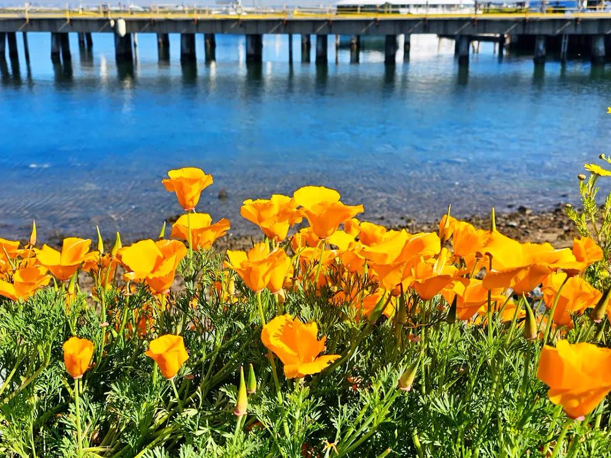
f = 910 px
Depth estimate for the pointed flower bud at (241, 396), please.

It's 58.7 centimetres away.

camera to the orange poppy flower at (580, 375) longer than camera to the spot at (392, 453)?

no

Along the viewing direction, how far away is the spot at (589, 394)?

52.3 centimetres.

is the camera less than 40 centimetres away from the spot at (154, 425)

no

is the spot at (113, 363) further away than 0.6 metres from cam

yes

